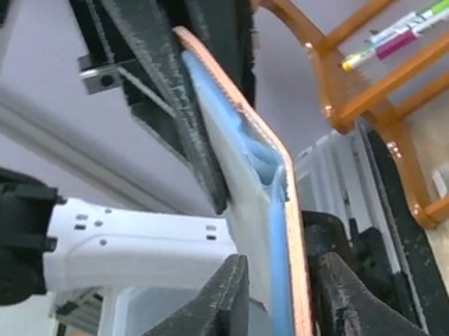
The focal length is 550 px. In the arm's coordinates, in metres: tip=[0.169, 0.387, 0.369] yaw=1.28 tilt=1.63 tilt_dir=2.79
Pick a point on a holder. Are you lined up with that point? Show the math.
Holder: pixel (279, 211)
Going straight down, the gripper lands at: (281, 262)
Gap right in the picture ≈ 0.017 m
Gap up in the picture ≈ -0.005 m, ignoring height (the point only appears above the landing spot because of the viewpoint)
Picture right, in the arm's axes = (cos(yaw), sin(yaw)) = (cos(1.28), sin(1.28)) = (0.287, 0.958)
Picture up, in the arm's axes = (-sin(yaw), cos(yaw)) = (-0.958, 0.287)
Move = gap right × picture right + gap up × picture up = 0.017 × (0.287, 0.958) + (-0.005) × (-0.958, 0.287) = (0.010, 0.015) m
New position = tip + move = (0.169, 0.387) + (0.010, 0.015) = (0.179, 0.402) m
Length of the move = √(0.010² + 0.015²) = 0.018 m
Lined up (within 0.02 m)? 0.018 < 0.02, so yes
